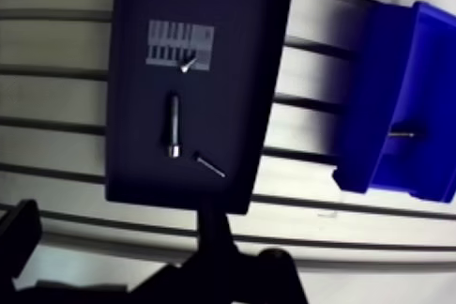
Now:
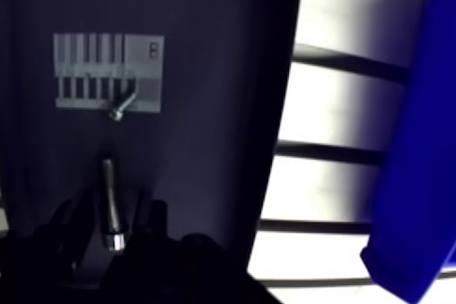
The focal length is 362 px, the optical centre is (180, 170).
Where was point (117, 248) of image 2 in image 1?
[175, 155]
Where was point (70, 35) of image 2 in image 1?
[160, 21]
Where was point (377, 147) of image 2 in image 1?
[338, 101]
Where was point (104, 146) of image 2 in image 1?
[172, 90]
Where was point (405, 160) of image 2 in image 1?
[356, 108]
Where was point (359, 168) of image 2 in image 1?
[327, 115]
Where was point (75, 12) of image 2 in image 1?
[164, 9]
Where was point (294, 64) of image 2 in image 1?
[285, 47]
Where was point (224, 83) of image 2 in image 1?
[246, 56]
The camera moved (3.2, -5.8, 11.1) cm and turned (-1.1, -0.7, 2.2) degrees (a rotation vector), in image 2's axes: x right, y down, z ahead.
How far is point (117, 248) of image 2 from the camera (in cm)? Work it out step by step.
Match in image 1: (175, 155)
Lens distortion: small
With the camera's turn undone = (175, 155) rotated by (1.1, 0.7, -2.2) degrees = (179, 148)
Shift in y = 148 - 248 = -100 px
Pixels from centre = 148 - 170 = -22 px
Depth = (focal length · move down - pixels from centre · move ahead) / shift = (362 · (-5.8) - (-22) · 11.1) / (-100) = (-2099.6 - (-244.2)) / (-100) = -1855.4 / (-100) = 18.6 cm
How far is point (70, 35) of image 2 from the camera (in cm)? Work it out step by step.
Match in image 1: (160, 21)
Lens distortion: too large to triangulate
Depth by eye ≈ 14.7 cm
